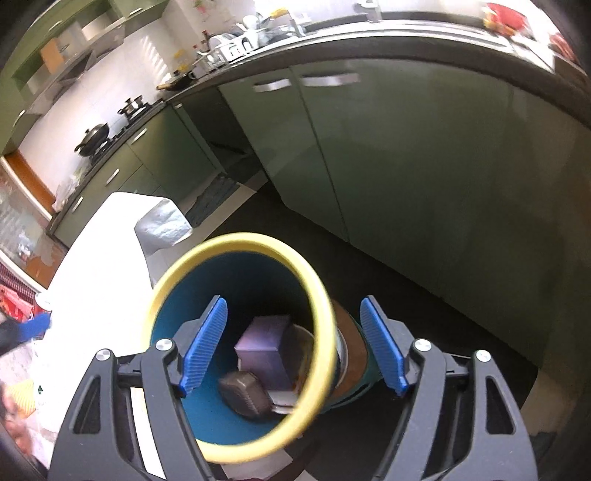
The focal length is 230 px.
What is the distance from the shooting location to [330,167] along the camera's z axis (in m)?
0.575

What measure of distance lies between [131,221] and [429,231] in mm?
648

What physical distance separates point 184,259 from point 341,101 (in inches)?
14.92

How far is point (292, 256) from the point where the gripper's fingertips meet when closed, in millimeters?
76

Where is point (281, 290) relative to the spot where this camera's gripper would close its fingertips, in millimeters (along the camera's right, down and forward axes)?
(-14, 21, 137)

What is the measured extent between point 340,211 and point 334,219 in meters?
0.090

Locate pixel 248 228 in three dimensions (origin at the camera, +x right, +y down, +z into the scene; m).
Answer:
(-0.237, -0.075, 1.210)

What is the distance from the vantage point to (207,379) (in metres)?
0.267

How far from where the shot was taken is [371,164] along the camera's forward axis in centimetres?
44.6

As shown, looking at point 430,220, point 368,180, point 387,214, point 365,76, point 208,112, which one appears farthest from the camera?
point 208,112

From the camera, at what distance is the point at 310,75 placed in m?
0.354

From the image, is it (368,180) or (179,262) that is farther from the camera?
(368,180)

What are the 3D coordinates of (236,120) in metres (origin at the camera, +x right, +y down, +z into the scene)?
(-0.207, -0.450, 0.735)

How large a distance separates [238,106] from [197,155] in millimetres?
1005

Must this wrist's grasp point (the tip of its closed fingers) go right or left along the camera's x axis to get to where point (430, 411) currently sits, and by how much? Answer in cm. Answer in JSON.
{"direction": "right", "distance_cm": 3.7}

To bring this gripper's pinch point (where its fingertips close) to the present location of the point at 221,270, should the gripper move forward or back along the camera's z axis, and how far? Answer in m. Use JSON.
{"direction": "forward", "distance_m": 0.140}

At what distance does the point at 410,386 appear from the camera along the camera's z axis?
2.19 inches

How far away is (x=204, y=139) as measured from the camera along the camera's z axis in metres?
1.226

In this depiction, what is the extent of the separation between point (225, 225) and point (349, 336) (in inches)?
41.21

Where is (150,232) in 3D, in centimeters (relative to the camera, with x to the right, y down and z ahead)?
(-35.1, -2.5, 48.2)

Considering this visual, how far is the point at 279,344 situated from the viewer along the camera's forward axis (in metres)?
0.242

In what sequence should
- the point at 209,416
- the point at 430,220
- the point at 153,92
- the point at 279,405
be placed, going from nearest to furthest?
the point at 209,416 < the point at 279,405 < the point at 430,220 < the point at 153,92

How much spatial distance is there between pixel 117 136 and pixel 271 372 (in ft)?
5.963

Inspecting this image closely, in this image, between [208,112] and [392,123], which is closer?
[392,123]

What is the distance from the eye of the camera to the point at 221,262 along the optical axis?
0.865 ft

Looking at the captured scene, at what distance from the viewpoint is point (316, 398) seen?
0.126m

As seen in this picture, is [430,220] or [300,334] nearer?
[300,334]
